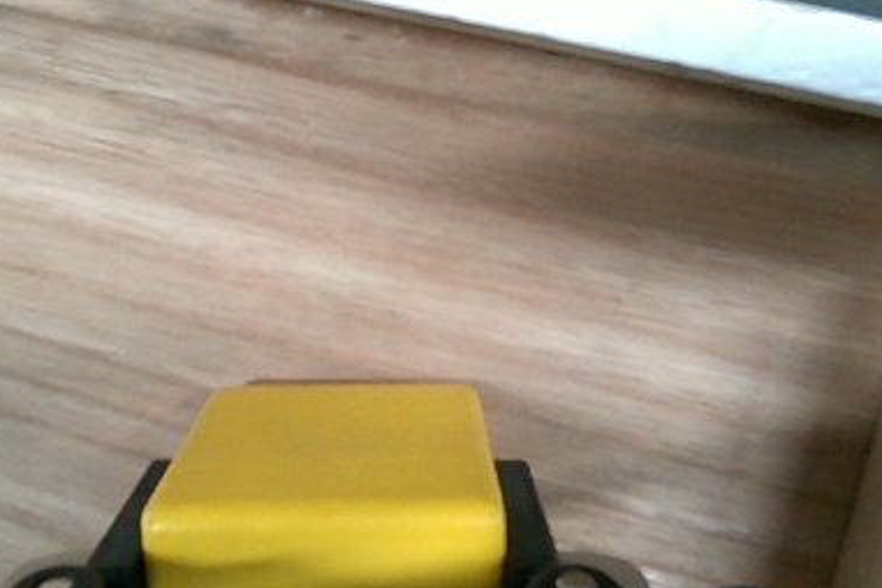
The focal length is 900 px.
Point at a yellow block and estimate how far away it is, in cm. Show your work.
Pixel: (322, 528)
Edges: (149, 569), (498, 569)
Apparent span = 498 - 149 = 349 px
True span ≈ 4.8 cm
Depth = focal length · true span / apparent span = 900 · 4.8 / 349 = 12.4 cm
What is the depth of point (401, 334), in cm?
17.6
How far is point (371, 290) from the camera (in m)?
0.17
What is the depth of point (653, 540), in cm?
18.0
